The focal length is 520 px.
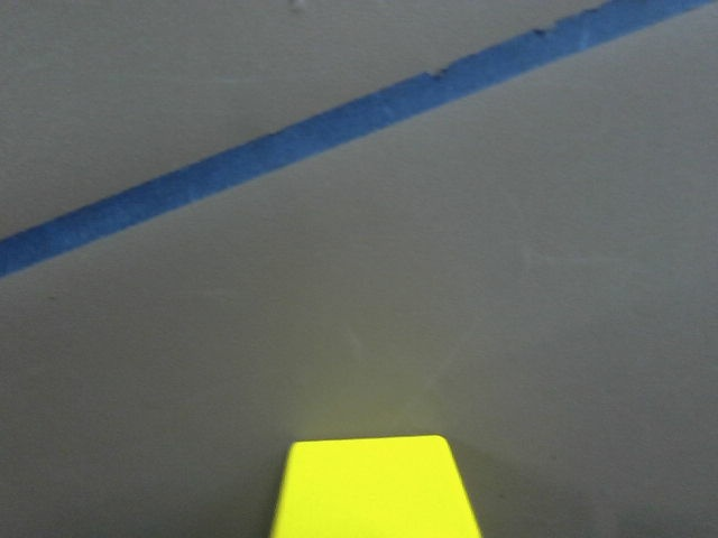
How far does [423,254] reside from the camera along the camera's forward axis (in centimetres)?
15.3

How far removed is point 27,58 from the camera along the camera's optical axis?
139mm

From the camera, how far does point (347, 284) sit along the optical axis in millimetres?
154

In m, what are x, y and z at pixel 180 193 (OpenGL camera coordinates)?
(-0.051, 0.022, -0.147)

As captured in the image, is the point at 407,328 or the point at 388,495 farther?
the point at 407,328

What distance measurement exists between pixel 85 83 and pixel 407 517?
0.459 ft

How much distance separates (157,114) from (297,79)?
0.130 feet

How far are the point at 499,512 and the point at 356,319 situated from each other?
81 mm

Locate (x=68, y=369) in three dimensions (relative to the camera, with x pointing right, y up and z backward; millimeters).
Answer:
(-87, -29, -157)

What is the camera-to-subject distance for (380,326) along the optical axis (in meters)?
0.157

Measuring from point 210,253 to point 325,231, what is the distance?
34 millimetres

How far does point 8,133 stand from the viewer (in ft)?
0.467

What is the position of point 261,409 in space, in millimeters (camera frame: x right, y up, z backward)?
(-30, -43, -161)

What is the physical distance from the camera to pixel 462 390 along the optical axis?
0.162 m

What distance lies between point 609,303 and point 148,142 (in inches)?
5.59

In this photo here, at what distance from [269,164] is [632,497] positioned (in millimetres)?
158

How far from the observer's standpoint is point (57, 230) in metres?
0.148

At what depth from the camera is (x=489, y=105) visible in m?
0.145

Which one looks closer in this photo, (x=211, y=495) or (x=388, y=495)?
(x=388, y=495)

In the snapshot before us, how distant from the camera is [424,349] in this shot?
0.159 meters
